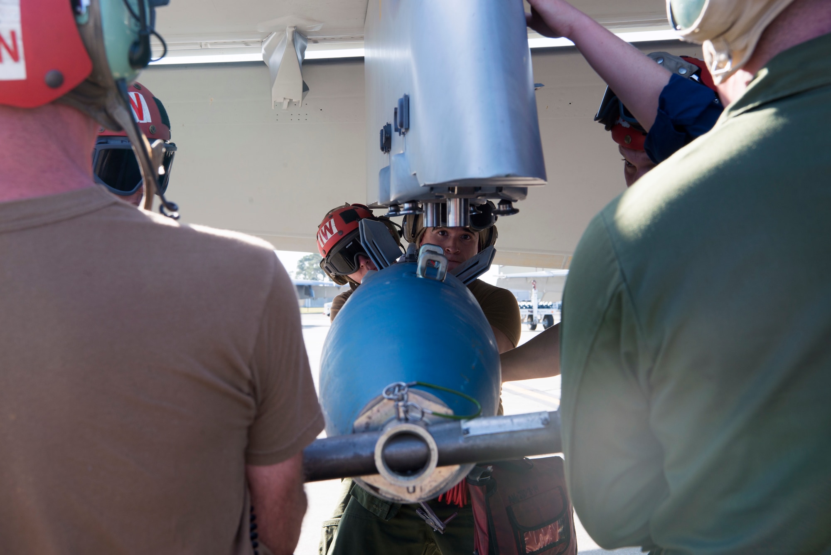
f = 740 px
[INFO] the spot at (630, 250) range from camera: 37 inches
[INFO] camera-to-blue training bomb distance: 47 inches
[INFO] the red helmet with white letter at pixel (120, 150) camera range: 68 inches
